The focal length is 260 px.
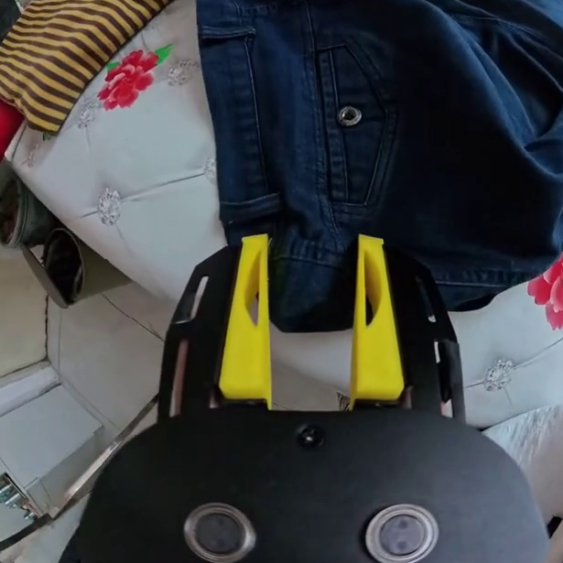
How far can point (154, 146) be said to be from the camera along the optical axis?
23.2 cm

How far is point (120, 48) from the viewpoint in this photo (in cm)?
22.9

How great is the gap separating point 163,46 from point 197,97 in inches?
4.89

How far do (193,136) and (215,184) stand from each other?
60mm

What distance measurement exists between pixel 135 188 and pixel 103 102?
0.15 metres

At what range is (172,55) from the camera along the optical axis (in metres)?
0.22

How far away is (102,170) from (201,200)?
0.494 ft

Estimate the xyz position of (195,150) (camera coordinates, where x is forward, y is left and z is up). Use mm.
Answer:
(223, 88, 123)

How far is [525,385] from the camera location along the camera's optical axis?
204 mm

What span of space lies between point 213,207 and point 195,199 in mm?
22

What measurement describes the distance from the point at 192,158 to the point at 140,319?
1.42 m

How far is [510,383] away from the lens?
20.8cm

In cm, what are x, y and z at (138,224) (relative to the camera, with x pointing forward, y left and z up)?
(24.6, 15.1, 5.3)

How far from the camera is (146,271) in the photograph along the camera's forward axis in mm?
260

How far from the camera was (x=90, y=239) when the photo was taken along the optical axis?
0.28 m

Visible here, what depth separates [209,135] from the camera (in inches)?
8.61

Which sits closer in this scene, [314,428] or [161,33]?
[314,428]

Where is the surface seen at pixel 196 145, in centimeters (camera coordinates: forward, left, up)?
(22.3, 8.8, 12.9)

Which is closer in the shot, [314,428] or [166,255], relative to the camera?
[314,428]

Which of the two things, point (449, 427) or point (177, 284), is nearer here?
point (449, 427)

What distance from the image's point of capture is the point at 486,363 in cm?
21.0
